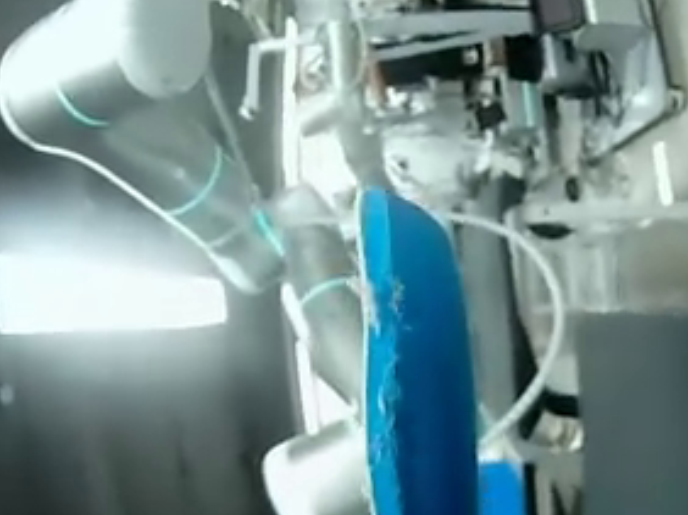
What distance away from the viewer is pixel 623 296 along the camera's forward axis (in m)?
2.024

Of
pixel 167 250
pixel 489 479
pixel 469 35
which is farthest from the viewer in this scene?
pixel 167 250

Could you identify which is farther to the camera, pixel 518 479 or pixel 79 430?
pixel 79 430

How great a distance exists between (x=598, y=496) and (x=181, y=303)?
9.400 ft

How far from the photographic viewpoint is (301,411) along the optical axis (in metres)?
5.530

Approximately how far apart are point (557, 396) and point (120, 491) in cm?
326.3

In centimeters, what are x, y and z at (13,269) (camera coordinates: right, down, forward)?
(-127.3, -1.8, 168.6)

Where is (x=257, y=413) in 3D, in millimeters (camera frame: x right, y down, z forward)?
(-1009, 1707, 5572)

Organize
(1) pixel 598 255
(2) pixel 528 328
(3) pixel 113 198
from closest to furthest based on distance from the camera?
(2) pixel 528 328, (1) pixel 598 255, (3) pixel 113 198

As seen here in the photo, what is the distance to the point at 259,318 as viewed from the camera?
5.580 meters

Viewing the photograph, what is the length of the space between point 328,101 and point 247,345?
455.5cm

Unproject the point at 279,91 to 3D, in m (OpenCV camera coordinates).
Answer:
(-0.765, -1.863, 5.571)

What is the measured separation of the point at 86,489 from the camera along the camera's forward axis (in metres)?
2.908

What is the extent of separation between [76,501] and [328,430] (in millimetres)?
3242

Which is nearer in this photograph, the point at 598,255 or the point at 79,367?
the point at 598,255

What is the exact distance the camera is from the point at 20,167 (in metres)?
2.398

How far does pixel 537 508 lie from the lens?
1.246 metres

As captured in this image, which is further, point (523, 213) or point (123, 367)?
point (123, 367)

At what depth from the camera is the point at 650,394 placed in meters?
0.423

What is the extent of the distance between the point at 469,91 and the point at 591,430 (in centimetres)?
360.9

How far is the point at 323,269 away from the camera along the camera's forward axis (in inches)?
22.60

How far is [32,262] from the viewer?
1.789m

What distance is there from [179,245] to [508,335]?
336.8 cm
